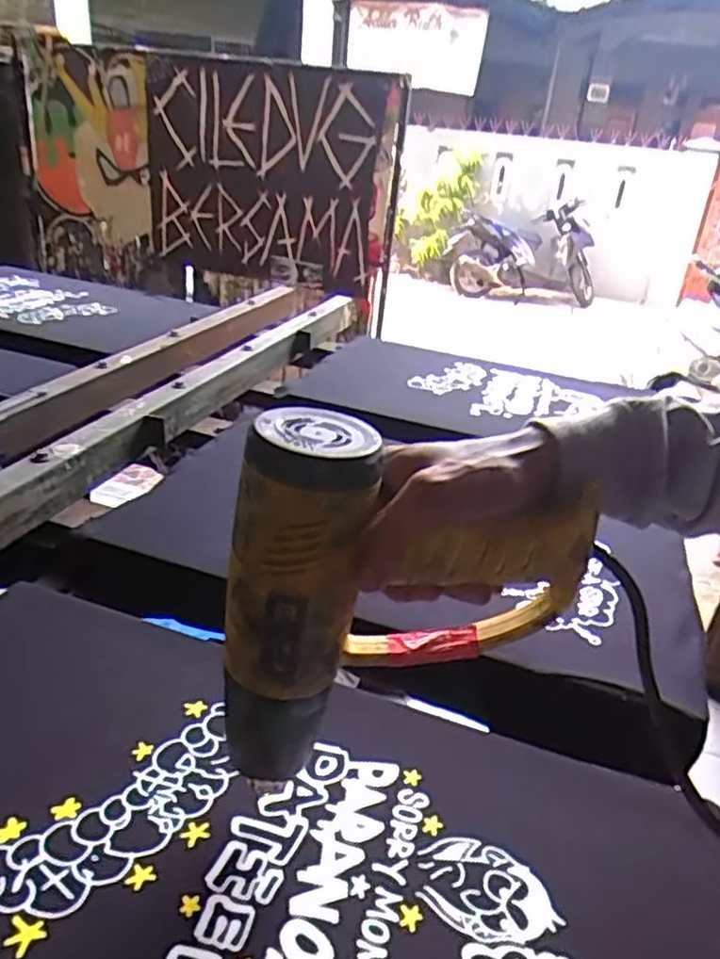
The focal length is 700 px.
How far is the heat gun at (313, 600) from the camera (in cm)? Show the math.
Edge pixels: (227, 564), (588, 564)
True span ≈ 20.5 cm
Span in pixels = 588 - 227 = 361 px
Depth = focal length * true span / span in pixels = 700 * 20.5 / 361 = 39.8 cm
